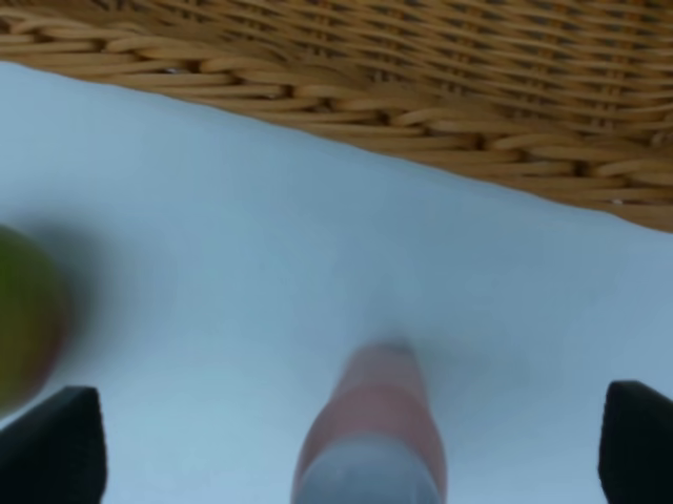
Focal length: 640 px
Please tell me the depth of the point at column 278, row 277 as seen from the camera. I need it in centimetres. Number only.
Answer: 23.3
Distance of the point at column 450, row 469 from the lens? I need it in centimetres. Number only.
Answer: 22.7
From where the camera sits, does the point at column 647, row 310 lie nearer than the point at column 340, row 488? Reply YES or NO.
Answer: NO
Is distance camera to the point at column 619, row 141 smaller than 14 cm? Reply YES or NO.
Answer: NO
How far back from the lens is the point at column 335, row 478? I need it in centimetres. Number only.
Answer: 12.7
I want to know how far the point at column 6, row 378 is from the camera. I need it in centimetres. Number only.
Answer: 18.5
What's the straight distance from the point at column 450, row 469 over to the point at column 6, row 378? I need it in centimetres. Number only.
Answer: 14.6
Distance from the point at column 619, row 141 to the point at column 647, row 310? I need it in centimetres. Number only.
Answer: 6.2
